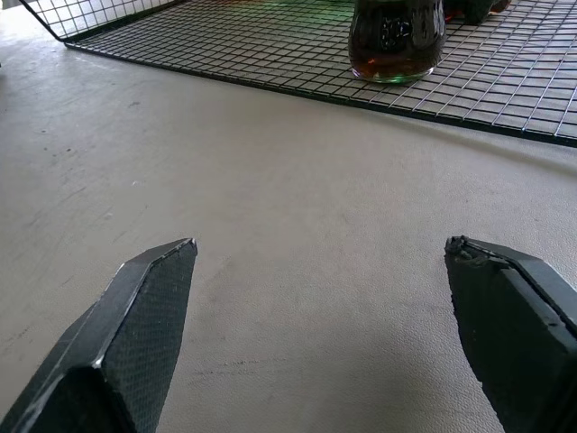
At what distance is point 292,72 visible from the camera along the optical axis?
0.833 ft

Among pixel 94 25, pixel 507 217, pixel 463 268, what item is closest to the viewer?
pixel 463 268

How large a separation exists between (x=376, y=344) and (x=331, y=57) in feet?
0.744

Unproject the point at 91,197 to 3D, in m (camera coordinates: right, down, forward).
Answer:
(-0.098, -0.010, 0.178)

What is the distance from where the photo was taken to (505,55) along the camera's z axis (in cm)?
22.8

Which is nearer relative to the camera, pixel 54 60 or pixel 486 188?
pixel 486 188

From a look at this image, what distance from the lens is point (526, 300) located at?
6.5 cm

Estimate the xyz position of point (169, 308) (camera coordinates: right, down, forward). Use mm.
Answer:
(-27, 21, 81)

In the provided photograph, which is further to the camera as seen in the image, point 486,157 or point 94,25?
point 94,25

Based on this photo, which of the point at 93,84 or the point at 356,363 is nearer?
the point at 356,363

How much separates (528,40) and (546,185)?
16.1 cm

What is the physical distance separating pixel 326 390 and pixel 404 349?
24 millimetres

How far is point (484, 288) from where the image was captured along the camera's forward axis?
7.8 cm

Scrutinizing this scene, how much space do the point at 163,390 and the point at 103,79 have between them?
0.307 meters

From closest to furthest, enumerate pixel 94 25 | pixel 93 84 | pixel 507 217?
pixel 507 217 < pixel 93 84 < pixel 94 25

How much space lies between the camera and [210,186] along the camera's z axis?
0.171 m

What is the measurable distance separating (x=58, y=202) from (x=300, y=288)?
0.451 ft

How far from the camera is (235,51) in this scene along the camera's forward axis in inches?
11.92

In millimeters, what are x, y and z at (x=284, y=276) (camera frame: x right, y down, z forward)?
(0, 21, 125)

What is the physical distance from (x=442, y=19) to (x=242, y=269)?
0.628 ft

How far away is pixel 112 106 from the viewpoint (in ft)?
0.850

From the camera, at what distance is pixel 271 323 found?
112 mm

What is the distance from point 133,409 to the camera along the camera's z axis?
0.062 m
